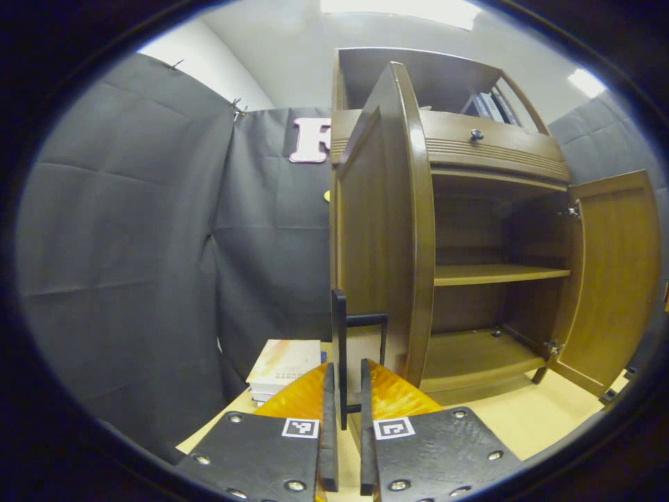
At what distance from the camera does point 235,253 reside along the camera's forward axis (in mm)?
970

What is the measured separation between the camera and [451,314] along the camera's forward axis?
0.700 metres

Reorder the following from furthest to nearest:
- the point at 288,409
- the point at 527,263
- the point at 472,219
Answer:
the point at 472,219, the point at 527,263, the point at 288,409

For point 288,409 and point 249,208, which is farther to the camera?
point 249,208

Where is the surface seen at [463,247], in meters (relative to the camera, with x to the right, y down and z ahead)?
(0.453, -0.017, 0.689)

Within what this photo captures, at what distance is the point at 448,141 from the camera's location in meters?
0.364

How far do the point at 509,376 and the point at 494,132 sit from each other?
0.688 m

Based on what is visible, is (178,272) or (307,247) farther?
(307,247)

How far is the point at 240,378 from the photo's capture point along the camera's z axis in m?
0.913

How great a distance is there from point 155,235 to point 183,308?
34.3cm

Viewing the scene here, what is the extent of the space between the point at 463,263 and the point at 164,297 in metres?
1.107

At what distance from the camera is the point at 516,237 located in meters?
0.608

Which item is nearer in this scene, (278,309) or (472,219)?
(472,219)

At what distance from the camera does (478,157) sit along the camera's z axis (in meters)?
0.353

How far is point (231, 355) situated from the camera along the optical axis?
0.930 metres

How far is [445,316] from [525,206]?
0.532 m

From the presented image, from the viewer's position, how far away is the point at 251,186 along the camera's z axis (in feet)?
3.336

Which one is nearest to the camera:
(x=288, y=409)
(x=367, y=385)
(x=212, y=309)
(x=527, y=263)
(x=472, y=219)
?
(x=288, y=409)

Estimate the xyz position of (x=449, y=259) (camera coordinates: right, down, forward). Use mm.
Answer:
(397, 31, 700)

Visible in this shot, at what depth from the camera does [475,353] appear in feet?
1.613

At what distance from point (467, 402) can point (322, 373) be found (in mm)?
539

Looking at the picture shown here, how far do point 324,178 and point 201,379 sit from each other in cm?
120.9

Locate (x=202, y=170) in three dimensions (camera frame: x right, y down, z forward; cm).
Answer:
(-62.8, -43.3, 85.9)
